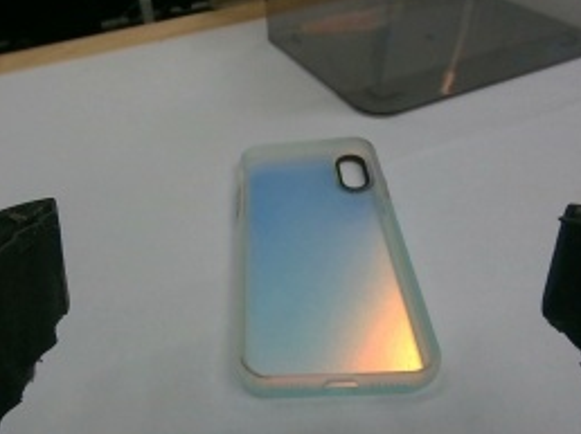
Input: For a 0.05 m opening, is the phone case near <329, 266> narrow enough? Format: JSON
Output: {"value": false}
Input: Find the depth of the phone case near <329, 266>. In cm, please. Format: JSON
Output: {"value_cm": 22.1}
